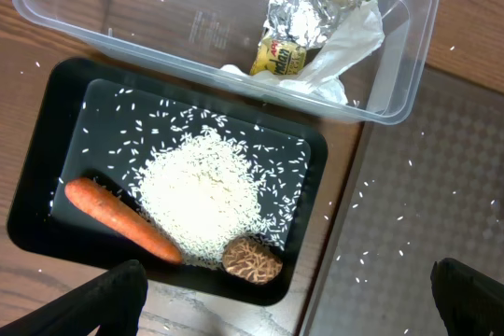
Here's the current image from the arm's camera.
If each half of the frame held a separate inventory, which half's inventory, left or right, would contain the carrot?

left

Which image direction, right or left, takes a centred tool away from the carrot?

right

